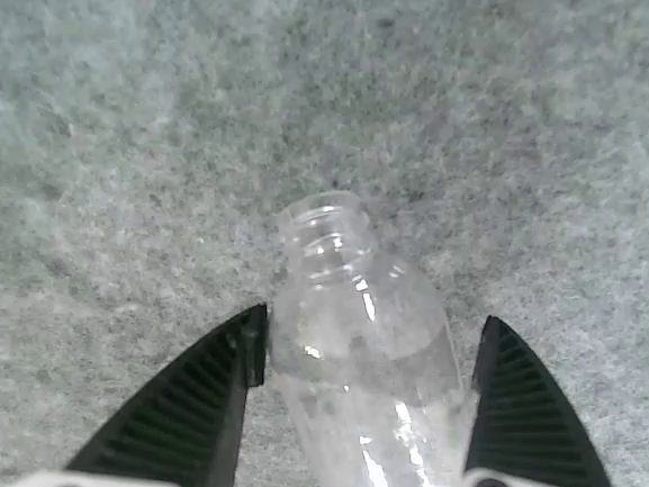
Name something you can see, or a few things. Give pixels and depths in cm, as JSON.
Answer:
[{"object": "uncapped bottle", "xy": [360, 368], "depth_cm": 13.2}]

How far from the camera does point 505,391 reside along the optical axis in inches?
3.74

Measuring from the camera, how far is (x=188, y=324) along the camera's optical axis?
0.14 m

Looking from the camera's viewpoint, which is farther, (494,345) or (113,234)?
(113,234)

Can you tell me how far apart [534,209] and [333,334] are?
0.196ft

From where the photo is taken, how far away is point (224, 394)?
0.315 ft

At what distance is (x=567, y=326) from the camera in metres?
0.14

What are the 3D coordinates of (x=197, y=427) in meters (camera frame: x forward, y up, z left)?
(0.087, -0.032, 0.022)

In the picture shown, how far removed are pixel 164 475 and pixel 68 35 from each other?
94mm

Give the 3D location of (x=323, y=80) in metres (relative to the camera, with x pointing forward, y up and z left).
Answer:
(0.115, 0.037, 0.000)

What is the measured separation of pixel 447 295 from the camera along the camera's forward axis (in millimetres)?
137

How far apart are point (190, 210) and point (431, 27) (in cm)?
7.1

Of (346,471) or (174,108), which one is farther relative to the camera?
(346,471)

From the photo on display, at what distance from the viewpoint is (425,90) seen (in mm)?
116

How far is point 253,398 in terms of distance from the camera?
5.97 inches

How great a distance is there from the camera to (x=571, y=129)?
119mm
